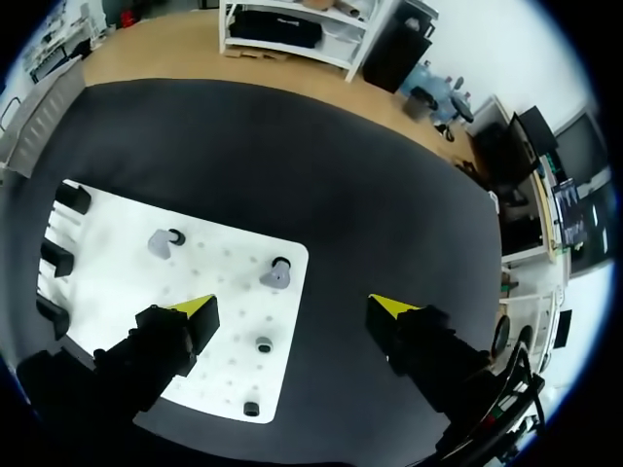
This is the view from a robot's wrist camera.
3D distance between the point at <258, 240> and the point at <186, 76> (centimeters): 171.1
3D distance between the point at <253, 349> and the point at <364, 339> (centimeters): 9.3
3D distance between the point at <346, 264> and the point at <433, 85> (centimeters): 214.3
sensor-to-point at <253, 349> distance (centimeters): 12.9
